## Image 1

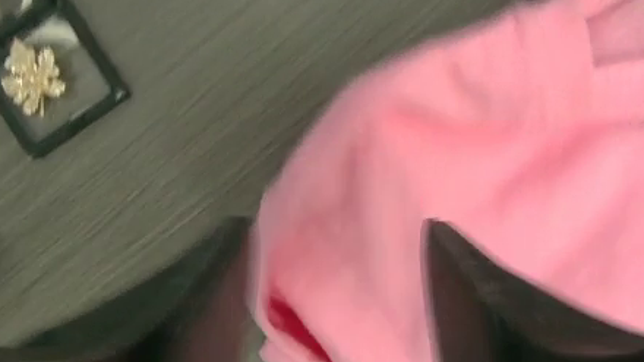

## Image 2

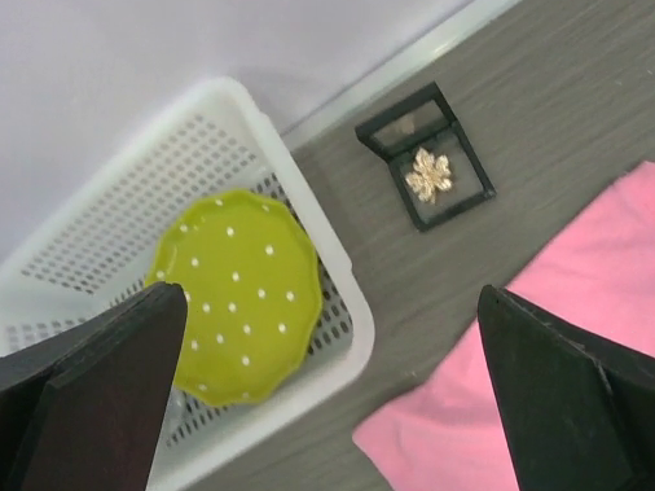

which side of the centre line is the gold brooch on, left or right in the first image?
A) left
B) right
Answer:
A)
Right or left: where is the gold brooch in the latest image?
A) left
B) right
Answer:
B)
